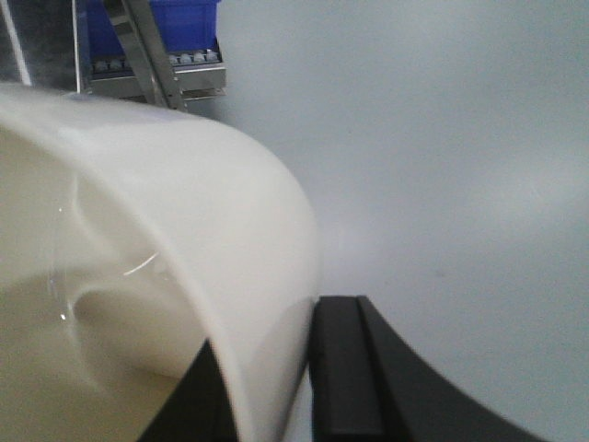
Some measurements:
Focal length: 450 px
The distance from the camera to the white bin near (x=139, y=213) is 7.2 centimetres.
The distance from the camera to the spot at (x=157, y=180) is 8.2 centimetres.
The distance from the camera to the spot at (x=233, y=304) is 8.2 centimetres.
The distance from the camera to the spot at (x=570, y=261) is 103.4 centimetres.
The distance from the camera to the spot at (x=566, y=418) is 107.8 centimetres.
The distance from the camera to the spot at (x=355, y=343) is 9.8 centimetres.
